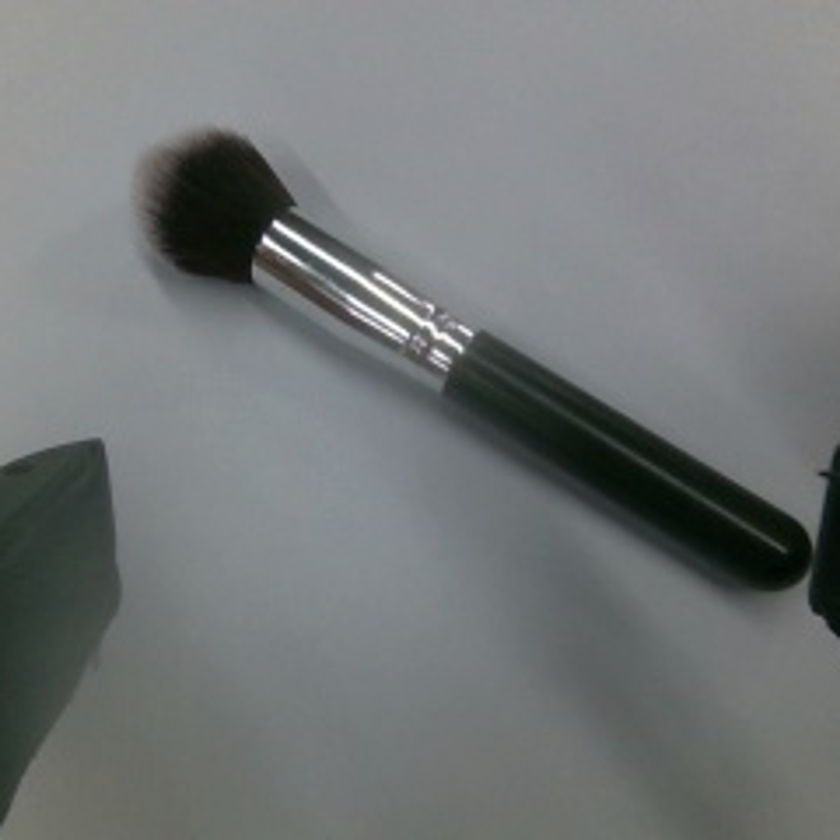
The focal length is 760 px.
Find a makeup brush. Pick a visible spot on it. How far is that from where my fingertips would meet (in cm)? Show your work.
Where the fingertips would meet: at (454, 462), depth: about 11.2 cm
Makeup brush: at (229, 229), depth: about 16.4 cm
Forward = object depth - fingertip depth = 16.4 - 11.2 = 5.2 cm
Right of the fingertips: about -4.4 cm
Down from the fingertips: about -4.7 cm
Distance = sqrt(forward^2 + right^2 + down^2) = sqrt(5.2^2 + (-4.4)^2 + (-4.7)^2) = 8.3 cm
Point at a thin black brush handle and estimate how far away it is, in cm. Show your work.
Location: (754, 544)
Opposite edges: (611, 498), (649, 436)
Size in pixels = sqrt((649 - 611)^2 + (498 - 436)^2) = 73 px
Real size: about 1.5 cm
Depth = focal length * real size / size in pixels = 760 * 1.5 / 73 = 15.6 cm
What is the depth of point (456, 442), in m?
0.168
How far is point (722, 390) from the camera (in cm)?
16.7
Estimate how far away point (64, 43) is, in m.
0.208
